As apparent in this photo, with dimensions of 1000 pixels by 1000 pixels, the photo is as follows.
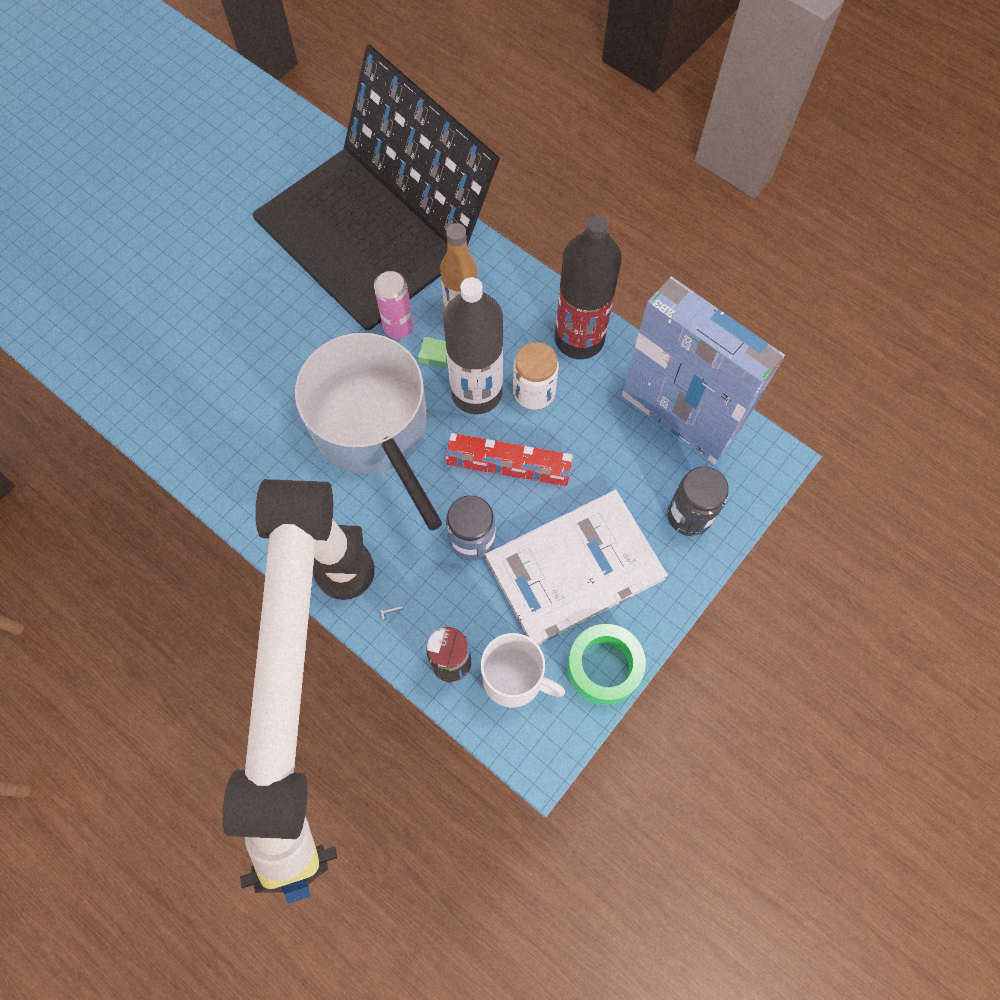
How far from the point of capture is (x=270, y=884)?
3.626ft

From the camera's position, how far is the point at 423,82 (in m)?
2.785

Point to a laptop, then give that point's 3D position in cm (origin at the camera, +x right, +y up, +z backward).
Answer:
(383, 193), at (-21.5, 56.5, -168.3)

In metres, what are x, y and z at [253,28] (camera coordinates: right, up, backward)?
(-0.712, 1.362, -2.638)

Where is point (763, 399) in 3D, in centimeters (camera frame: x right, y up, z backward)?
(69.4, 26.5, -240.6)

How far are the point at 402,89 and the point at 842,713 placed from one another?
1.634 metres

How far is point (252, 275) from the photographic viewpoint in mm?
1634

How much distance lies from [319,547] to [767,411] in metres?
1.555

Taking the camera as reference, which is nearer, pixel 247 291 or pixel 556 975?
pixel 247 291

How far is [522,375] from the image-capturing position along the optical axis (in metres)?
1.447

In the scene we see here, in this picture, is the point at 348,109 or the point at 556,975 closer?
the point at 556,975

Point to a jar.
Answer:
[698, 501]

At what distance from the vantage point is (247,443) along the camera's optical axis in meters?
1.518

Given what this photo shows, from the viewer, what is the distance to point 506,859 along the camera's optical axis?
200.9 cm

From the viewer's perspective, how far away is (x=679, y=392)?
140.8 cm

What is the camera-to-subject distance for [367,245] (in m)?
1.641

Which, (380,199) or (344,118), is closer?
(380,199)

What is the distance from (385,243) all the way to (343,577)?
63.7cm

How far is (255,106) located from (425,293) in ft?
1.784
